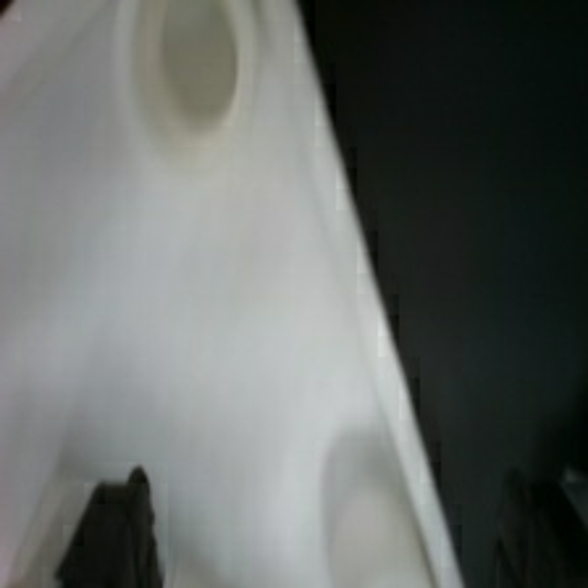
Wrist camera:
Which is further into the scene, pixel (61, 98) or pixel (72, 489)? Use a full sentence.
Of pixel (61, 98) and pixel (72, 489), the more distant from the viewpoint is pixel (72, 489).
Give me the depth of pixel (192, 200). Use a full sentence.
The camera depth at pixel (192, 200) is 122 mm.
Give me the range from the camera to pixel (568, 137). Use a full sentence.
In camera coordinates, pixel (568, 137) has a depth of 133 mm.
